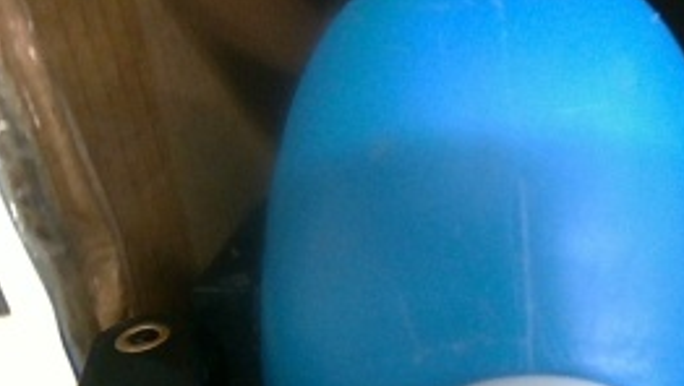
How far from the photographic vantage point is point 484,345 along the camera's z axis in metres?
0.06

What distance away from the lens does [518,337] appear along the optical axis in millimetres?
61

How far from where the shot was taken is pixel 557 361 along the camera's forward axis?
0.06 meters

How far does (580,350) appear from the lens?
0.06 meters
